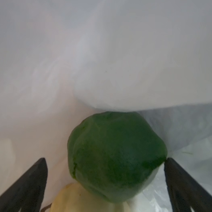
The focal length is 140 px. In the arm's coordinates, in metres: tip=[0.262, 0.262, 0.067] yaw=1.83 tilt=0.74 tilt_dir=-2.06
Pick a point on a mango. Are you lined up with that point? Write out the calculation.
Mango: pixel (115, 154)
Spot straight below the gripper: (104, 164)
Offset right in the image ≈ 0.010 m
Offset up in the image ≈ 0.009 m
Image right, in the arm's axes = (cos(yaw), sin(yaw)) = (cos(1.83), sin(1.83)) = (-0.256, 0.967)
Image up, in the arm's axes = (-sin(yaw), cos(yaw)) = (-0.967, -0.256)
Move = offset right × image right + offset up × image up = 0.010 × (-0.256, 0.967) + 0.009 × (-0.967, -0.256) = (-0.011, 0.007) m
New position = tip + move = (0.262, 0.262) + (-0.011, 0.007) = (0.251, 0.269) m
Length of the move = √((-0.011)² + 0.007²) = 0.013 m
Lined up (within 0.02 m)? 0.013 < 0.02, so yes
